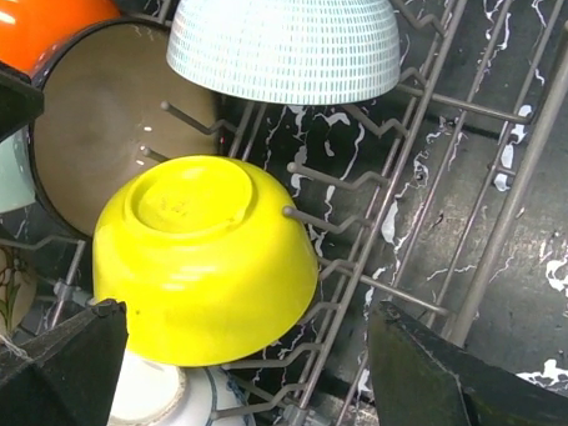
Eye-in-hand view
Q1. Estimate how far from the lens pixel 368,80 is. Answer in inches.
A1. 9.2

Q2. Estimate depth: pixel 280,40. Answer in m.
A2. 0.217

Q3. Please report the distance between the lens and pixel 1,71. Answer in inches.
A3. 8.2

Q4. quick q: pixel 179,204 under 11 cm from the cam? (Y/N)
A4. N

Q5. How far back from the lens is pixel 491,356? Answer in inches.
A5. 12.6

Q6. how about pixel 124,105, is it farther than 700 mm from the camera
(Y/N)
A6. N

